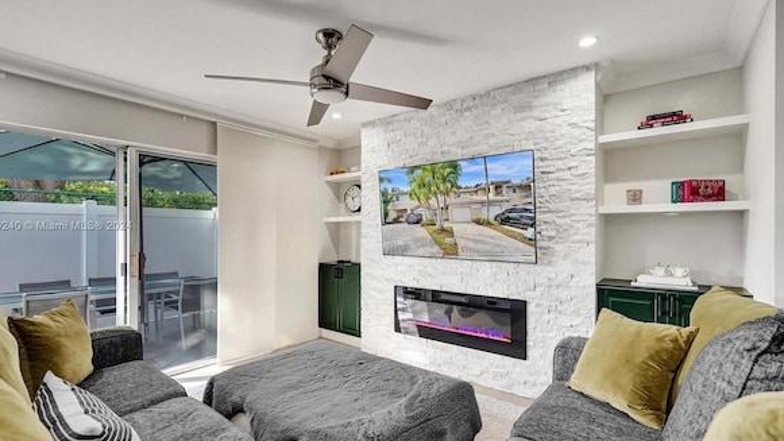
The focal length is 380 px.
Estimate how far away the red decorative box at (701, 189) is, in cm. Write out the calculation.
Edge pixels: (682, 192), (726, 191)
True size ≈ 30.5 cm
Size in pixels = sqrt((726 - 682)^2 + (192 - 191)^2) = 44 px
Depth = focal length * true size / size in pixels = 380 * 30.5 / 44 = 263.4 cm
